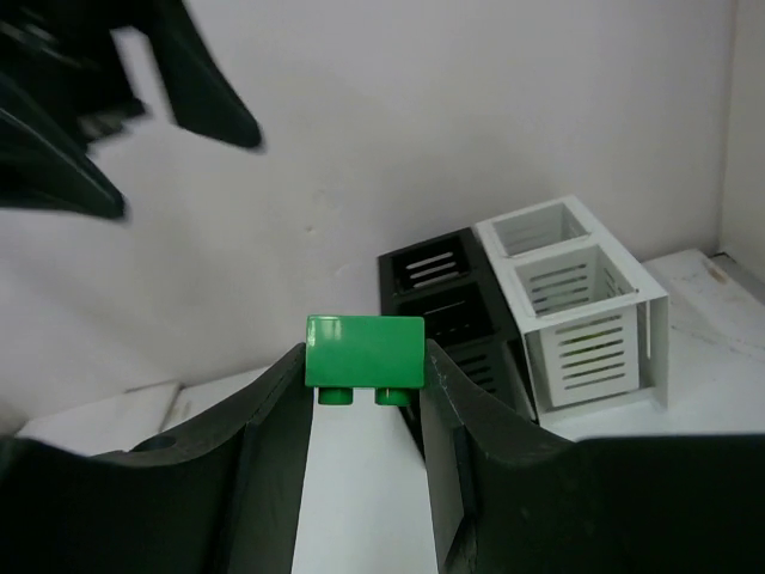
### What's the green brick's width? (Unit: cm)
1.9

### how long is the green brick actually, not in the image
(Unit: cm)
3.1

